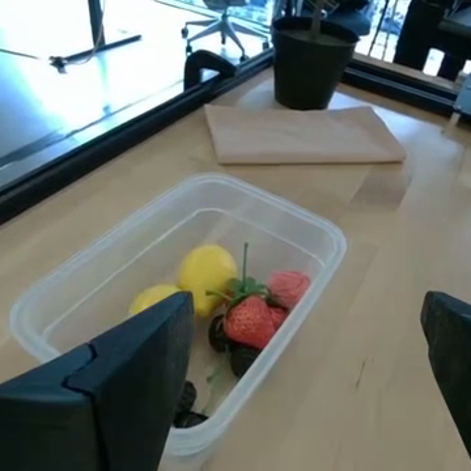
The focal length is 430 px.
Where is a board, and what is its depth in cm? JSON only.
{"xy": [301, 134], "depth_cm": 52.1}
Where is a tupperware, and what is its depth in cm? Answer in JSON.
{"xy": [89, 283], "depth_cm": 23.6}
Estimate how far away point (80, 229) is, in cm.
36.1
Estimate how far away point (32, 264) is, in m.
0.326
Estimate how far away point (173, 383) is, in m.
0.095
